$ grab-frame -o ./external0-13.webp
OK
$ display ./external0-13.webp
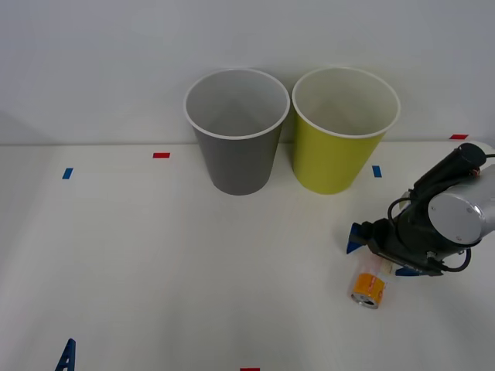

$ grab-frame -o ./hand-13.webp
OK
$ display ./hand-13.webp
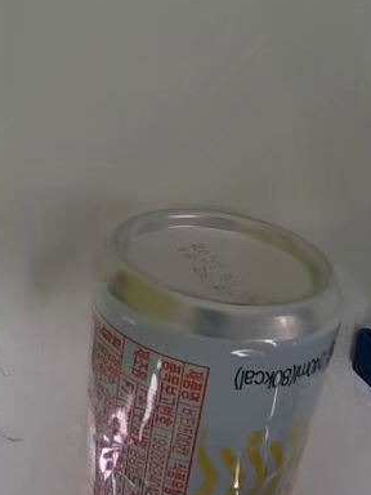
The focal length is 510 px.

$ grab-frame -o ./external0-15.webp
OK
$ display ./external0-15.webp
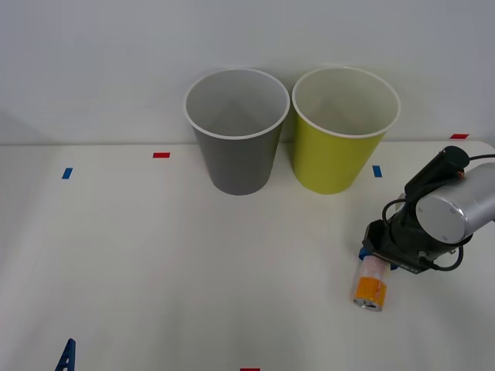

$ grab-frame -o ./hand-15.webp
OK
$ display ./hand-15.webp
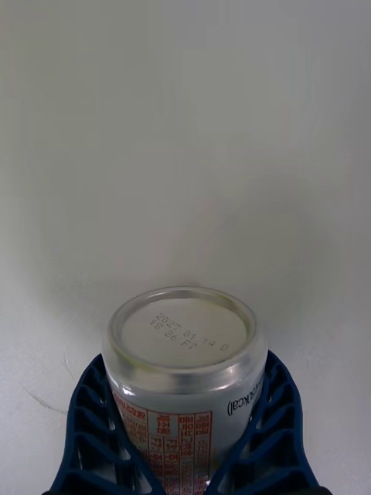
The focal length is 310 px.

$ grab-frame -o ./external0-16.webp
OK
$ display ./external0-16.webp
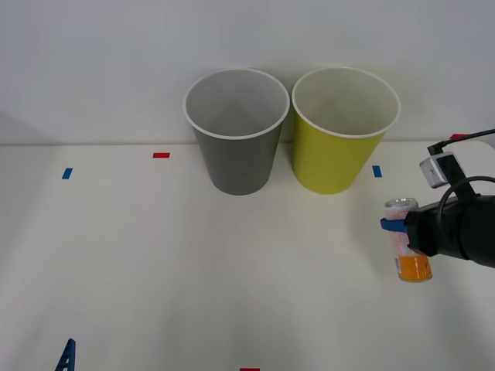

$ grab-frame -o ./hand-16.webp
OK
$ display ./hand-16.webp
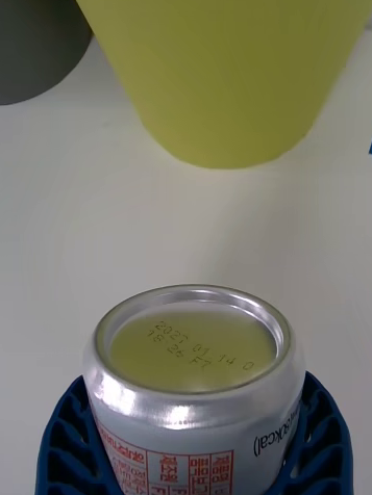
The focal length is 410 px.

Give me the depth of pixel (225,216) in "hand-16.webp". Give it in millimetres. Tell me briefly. Looks like 307 mm.
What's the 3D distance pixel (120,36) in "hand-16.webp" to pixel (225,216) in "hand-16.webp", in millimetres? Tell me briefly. I get 151 mm.
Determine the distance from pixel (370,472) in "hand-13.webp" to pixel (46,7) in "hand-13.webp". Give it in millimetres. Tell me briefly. It comes to 157 mm.
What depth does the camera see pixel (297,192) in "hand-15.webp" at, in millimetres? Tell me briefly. Around 106 mm.
